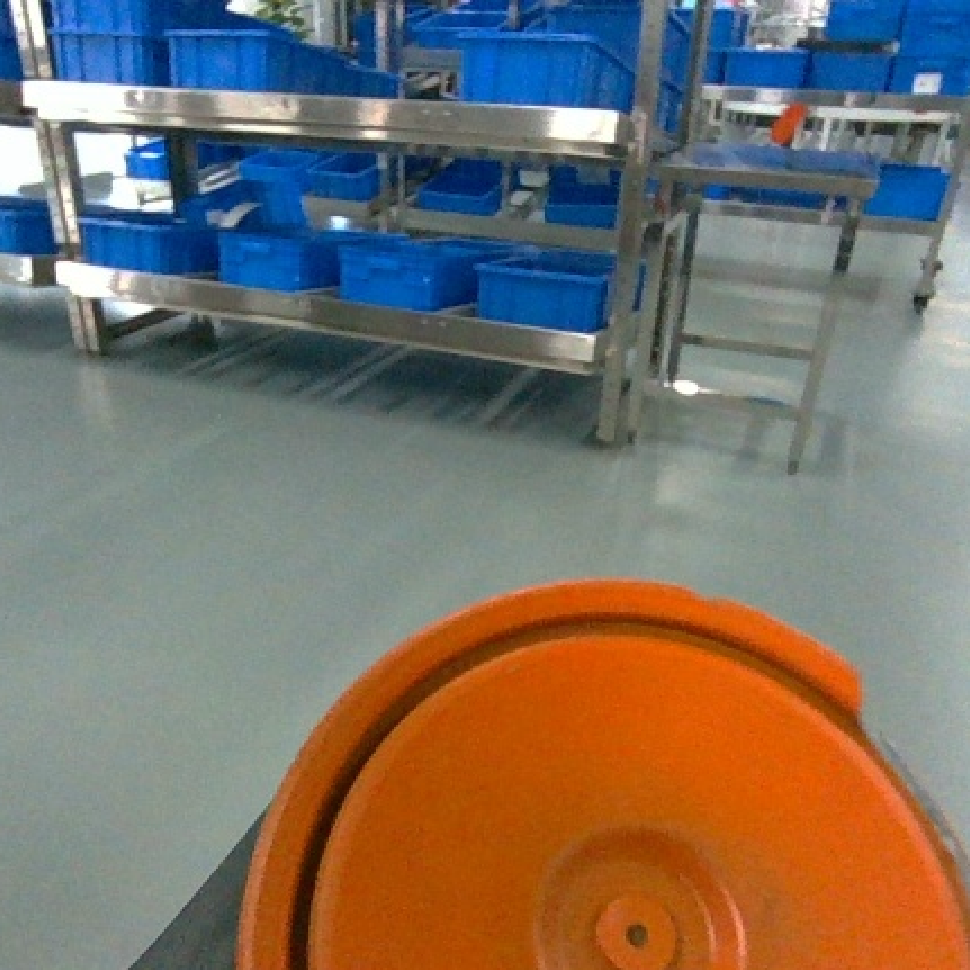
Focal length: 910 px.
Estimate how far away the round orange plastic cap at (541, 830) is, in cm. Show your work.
Physical size ≈ 5.4 cm
Endpoints: (262, 830), (948, 830)
Size in the image = 948 − 262 = 686 px
Distance = focal length × physical size ÷ size in the image = 910 × 5.4 ÷ 686 = 7.2 cm
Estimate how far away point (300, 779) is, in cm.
7.1
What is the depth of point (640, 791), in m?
0.072
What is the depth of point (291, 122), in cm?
244.7
